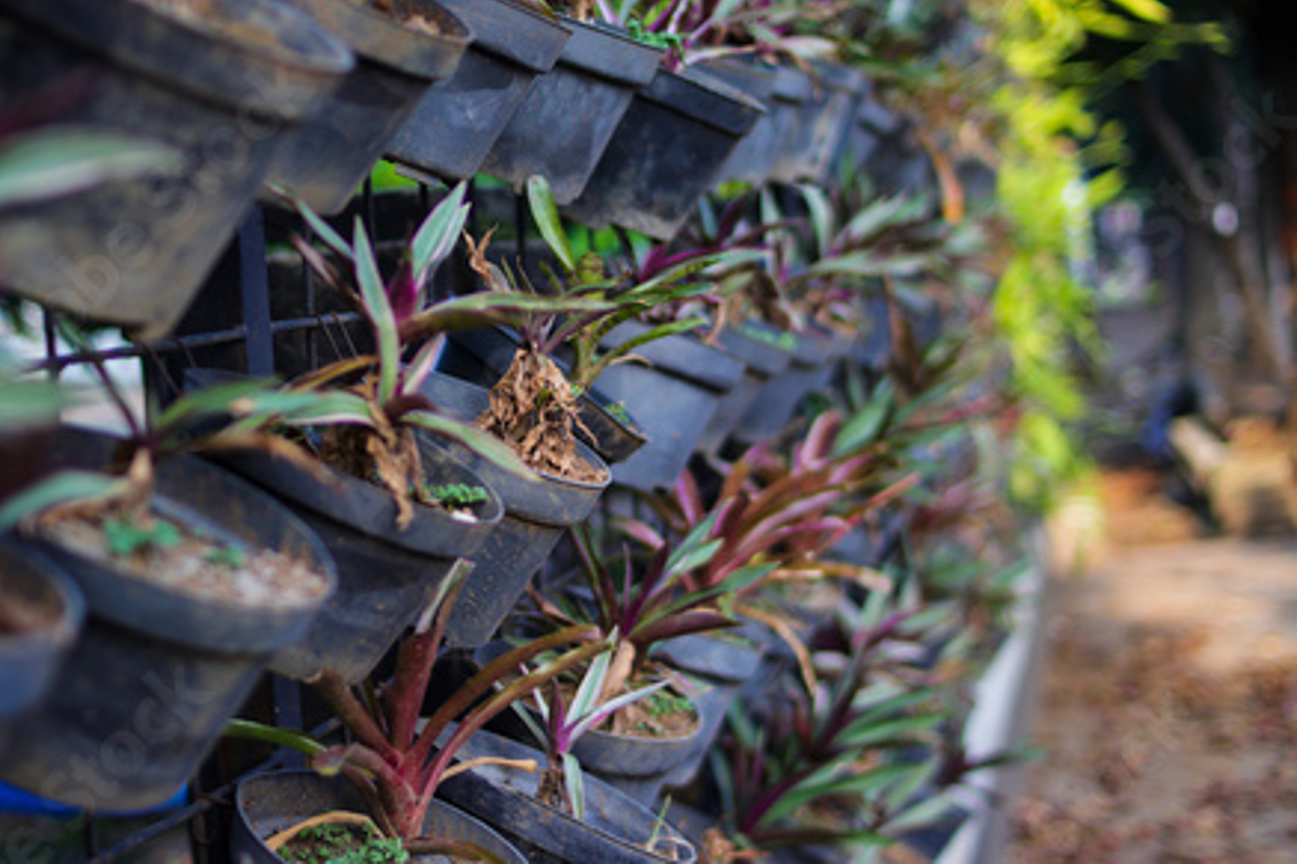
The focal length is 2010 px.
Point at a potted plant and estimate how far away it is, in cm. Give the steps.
Pixel: (387, 443)
Opposite edges: (363, 675), (458, 188)
Apparent span = √((458 − 363)² + (675 − 188)²) = 496 px
Real span ≈ 26.8 cm
Distance from the camera = focal length × real span / apparent span = 2010 × 26.8 / 496 = 108.6 cm
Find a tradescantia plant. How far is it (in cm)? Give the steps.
Pixel: (381, 375)
Opposite edges: (402, 524), (455, 188)
Apparent span = √((455 − 402)² + (524 − 188)²) = 340 px
Real span ≈ 18.5 cm
Distance from the camera = focal length × real span / apparent span = 2010 × 18.5 / 340 = 109.4 cm
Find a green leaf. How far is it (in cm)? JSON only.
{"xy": [7, 188], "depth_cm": 73.1}
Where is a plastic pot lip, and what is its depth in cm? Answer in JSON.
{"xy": [152, 28], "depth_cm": 82.0}
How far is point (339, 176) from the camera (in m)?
1.019
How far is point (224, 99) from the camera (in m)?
0.844
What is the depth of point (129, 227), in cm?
84.5
